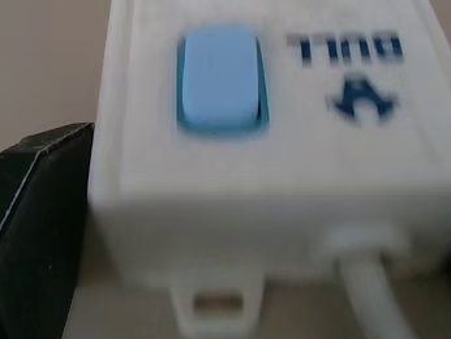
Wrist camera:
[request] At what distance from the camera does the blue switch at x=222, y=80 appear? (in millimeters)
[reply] around 78 mm
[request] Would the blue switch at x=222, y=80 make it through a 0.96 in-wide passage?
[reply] yes
